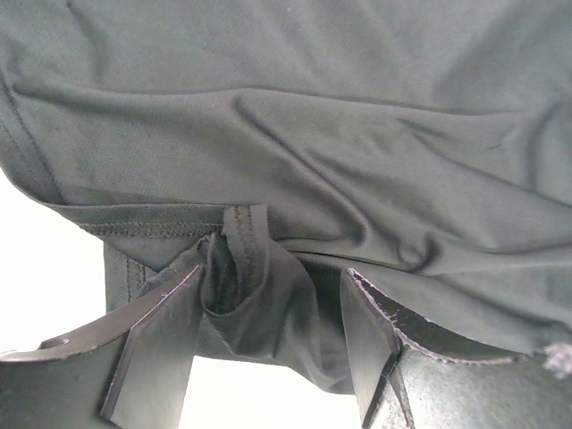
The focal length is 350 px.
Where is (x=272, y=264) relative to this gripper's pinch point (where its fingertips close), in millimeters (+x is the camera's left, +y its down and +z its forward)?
(1, -3, 14)

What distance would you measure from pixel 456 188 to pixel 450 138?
2.6cm

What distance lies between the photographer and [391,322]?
0.088m

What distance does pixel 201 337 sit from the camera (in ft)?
0.561

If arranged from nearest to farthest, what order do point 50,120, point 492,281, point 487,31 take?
point 50,120
point 487,31
point 492,281

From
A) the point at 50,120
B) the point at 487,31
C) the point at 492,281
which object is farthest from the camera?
the point at 492,281

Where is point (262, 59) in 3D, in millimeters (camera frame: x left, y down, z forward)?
(13, -72, 159)

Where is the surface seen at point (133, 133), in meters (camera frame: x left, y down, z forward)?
(0.071, -0.037, 0.155)

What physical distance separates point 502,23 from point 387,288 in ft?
0.475

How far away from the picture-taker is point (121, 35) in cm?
14.9

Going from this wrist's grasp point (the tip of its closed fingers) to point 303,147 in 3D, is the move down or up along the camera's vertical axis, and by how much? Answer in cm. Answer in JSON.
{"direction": "up", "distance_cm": 5.8}

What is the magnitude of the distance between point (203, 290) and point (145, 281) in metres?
0.040

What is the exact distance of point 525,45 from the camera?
6.92 inches

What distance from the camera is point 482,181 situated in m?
0.184

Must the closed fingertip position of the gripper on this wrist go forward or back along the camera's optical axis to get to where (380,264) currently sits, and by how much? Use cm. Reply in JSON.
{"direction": "forward", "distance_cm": 3.8}

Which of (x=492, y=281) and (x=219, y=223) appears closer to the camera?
(x=219, y=223)

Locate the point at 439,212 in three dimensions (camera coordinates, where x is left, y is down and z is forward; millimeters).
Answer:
(-78, -3, 182)

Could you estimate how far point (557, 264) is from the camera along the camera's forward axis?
0.646 feet

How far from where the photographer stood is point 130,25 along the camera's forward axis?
5.90 inches

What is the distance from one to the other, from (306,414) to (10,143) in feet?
0.679

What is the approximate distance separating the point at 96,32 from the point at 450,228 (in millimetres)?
193

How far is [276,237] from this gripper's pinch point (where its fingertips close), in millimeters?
29

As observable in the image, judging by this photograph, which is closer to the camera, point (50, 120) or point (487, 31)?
point (50, 120)

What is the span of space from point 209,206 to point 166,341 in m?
0.074

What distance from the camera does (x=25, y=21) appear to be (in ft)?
0.480

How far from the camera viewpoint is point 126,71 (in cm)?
15.1

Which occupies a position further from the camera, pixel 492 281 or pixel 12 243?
pixel 492 281
